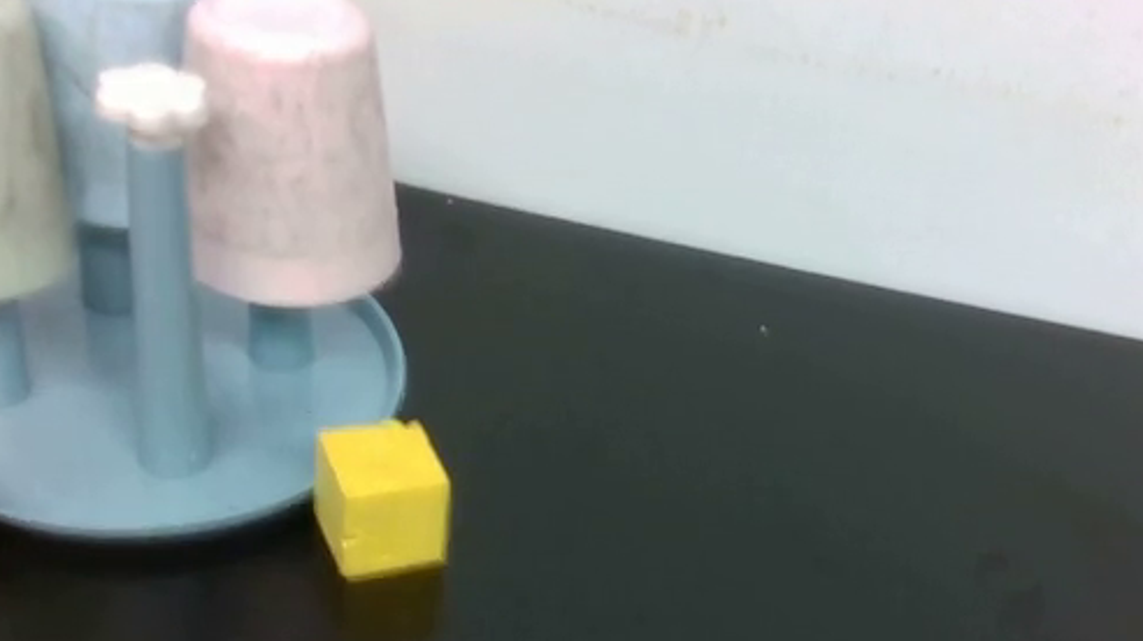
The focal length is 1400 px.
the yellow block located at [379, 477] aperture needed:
4.4 cm
